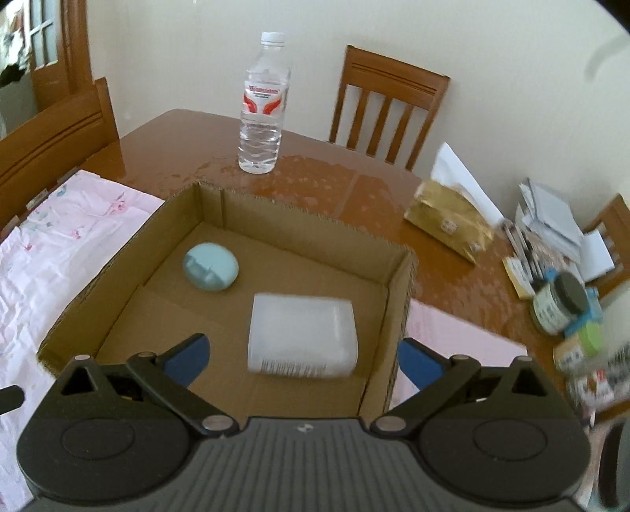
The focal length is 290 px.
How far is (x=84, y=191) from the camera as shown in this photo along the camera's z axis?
362mm

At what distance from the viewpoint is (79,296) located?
0.188 meters

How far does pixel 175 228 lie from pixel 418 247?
0.312 meters

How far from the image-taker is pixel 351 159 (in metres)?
0.507

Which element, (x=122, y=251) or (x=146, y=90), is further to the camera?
(x=146, y=90)

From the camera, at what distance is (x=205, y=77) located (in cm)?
111.4

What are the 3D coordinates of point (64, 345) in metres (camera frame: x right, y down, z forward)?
(-0.198, 0.062, 0.175)

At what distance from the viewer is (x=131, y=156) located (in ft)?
1.440

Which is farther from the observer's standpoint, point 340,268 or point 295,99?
point 295,99

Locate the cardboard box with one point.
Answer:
(397,299)

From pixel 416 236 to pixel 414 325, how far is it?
6.00 inches

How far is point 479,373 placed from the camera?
77 mm

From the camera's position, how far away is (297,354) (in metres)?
0.211

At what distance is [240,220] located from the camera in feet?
1.054

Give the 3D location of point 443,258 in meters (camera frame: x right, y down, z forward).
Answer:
(0.196, -0.017, 0.381)

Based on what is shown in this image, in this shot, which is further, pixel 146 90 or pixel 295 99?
pixel 146 90

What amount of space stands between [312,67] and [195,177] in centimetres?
87.3

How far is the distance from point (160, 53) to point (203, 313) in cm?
154.3
